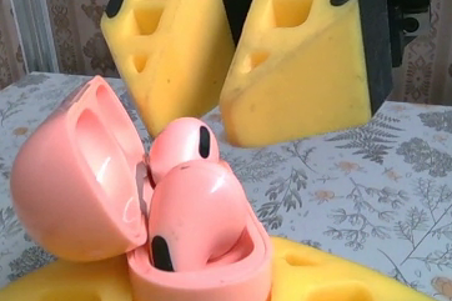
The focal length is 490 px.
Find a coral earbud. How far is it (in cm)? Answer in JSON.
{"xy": [200, 207], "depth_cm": 6.9}
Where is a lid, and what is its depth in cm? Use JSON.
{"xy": [80, 185], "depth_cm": 5.9}
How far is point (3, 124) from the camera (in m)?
0.649
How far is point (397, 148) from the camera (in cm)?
52.4
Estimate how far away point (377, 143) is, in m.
0.535
